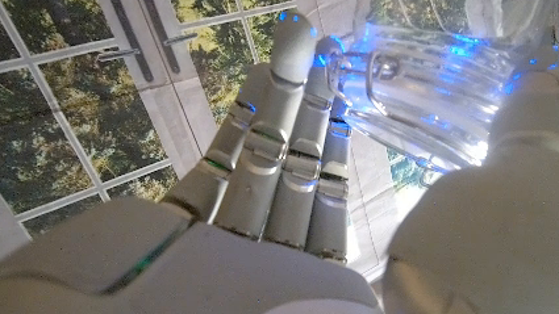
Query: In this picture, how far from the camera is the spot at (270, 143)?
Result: 10.4 cm
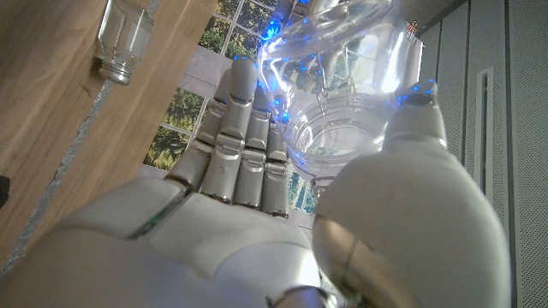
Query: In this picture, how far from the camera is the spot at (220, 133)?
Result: 10.2 cm
